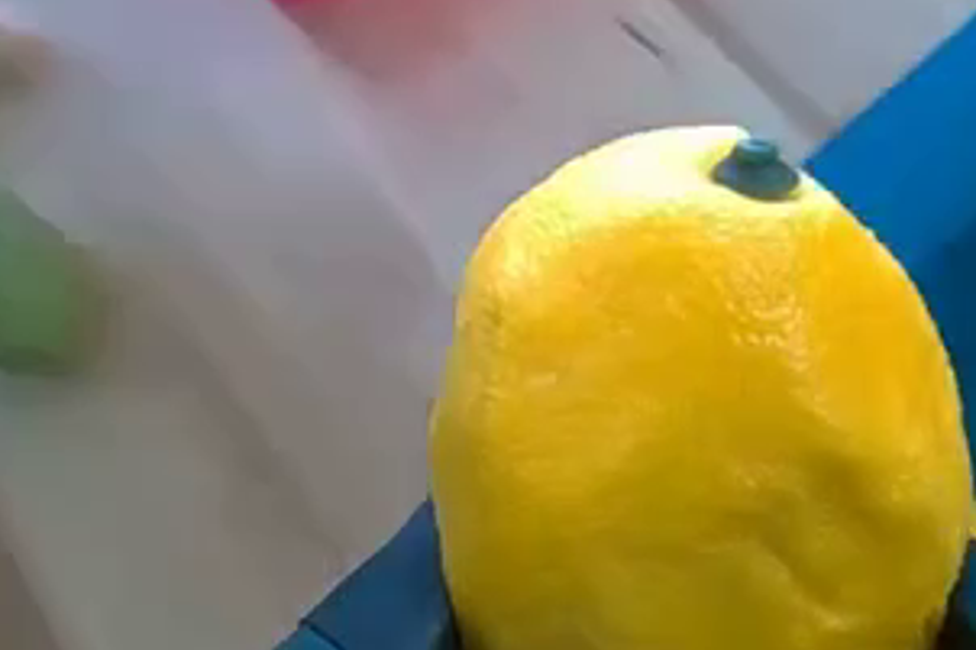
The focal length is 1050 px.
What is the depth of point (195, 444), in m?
0.27
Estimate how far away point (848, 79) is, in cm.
24.9
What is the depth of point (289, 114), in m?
0.29
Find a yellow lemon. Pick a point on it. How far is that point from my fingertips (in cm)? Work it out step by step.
Where the fingertips would meet: pixel (703, 540), depth ≈ 10.9 cm
Yellow lemon: pixel (702, 470), depth ≈ 7.4 cm
Forward = object depth - fingertip depth = 7.4 - 10.9 = -3.5 cm
Right of the fingertips ≈ -0.3 cm
Down from the fingertips ≈ -1.1 cm
Straight-line distance = √(forward² + right² + down²) = √((-3.5)² + (-0.3)² + (-1.1)²) = 3.7 cm
